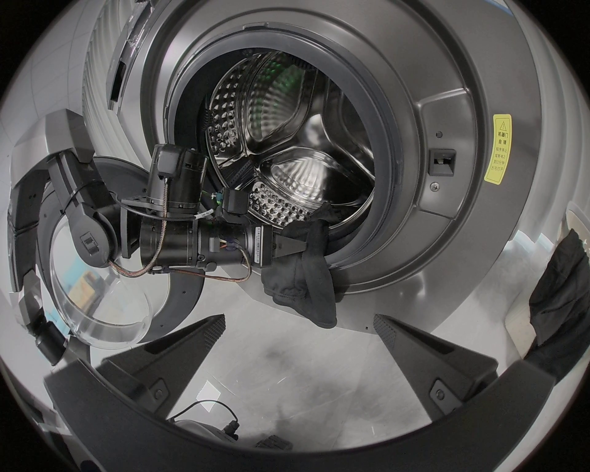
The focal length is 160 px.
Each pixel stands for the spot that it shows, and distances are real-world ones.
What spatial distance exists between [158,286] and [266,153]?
0.47 metres

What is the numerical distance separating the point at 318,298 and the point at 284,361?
0.33m

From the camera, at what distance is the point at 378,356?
1.105 ft

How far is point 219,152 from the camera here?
0.42 metres

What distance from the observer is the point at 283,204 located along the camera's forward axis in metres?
0.51

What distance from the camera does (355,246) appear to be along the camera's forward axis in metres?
0.19

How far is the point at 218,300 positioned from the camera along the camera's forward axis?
26.38 inches

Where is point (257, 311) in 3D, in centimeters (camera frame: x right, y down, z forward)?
(-14.3, 29.0, 57.1)

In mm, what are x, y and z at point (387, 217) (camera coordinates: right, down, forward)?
(90, -18, 141)

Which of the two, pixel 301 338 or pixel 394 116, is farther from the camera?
pixel 301 338

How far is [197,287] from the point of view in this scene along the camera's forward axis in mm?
338

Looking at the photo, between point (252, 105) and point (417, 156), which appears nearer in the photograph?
point (417, 156)

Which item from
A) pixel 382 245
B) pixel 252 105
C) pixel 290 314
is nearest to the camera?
pixel 382 245

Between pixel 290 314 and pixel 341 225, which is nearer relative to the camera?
pixel 341 225

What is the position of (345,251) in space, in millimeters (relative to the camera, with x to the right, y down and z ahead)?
(65, 20, 201)

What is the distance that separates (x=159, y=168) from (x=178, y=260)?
8.8cm

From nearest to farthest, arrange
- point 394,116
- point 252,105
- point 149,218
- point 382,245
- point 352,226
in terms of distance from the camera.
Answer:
point 394,116 → point 149,218 → point 382,245 → point 352,226 → point 252,105

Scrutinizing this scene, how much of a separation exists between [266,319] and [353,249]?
1.590ft

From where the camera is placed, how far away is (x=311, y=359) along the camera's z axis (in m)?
0.39

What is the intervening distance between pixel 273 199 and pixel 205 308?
1.975 ft

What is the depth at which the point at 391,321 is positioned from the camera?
0.08 metres

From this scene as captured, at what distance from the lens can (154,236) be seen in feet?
0.39

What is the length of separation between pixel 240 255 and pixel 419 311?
0.30m
